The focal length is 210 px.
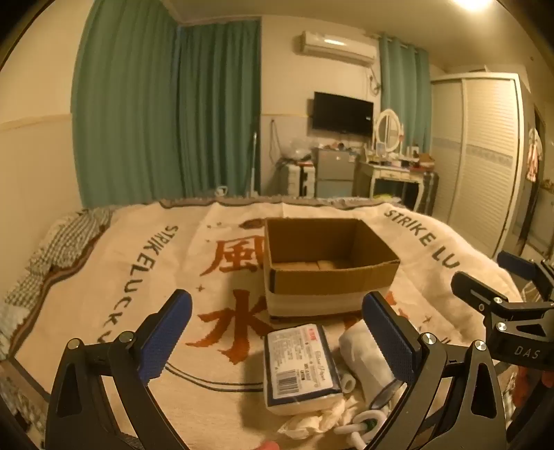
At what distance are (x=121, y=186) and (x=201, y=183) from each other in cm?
121.8

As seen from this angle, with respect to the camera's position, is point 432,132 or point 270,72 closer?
point 270,72

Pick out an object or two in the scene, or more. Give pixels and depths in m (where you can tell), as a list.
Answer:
- crumpled white cloth (319,419)
- rolled white sock (367,360): 0.204 m
- wrapped tissue pack (300,363): 0.207 m
- bed blanket (145,277): 0.366 m

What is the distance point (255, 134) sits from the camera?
6.898 feet

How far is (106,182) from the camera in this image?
2.976 feet

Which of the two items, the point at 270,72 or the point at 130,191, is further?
the point at 270,72

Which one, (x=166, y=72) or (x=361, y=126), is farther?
(x=361, y=126)

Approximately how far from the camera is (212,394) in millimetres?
207

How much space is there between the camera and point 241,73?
1.78 meters

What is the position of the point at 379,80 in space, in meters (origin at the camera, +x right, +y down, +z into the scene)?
(1.237, -1.800, 1.831)

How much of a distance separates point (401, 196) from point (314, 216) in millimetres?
2204

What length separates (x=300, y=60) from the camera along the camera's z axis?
5.657 ft

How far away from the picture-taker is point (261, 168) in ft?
7.30

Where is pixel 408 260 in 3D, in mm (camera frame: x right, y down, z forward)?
(315, 66, 434)

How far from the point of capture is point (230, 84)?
183.1cm

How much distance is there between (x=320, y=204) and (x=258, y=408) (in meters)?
0.69

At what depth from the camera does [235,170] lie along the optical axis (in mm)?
2254

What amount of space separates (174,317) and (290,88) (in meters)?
2.37
